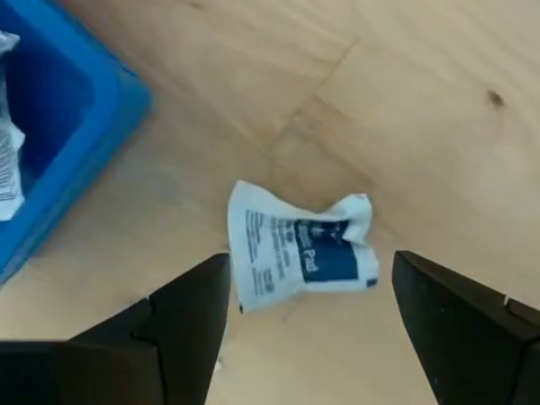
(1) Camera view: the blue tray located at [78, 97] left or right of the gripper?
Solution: Left.
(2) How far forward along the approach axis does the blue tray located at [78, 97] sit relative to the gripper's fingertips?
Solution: ~3 cm.
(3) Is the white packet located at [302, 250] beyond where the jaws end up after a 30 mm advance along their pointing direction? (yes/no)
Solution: No.
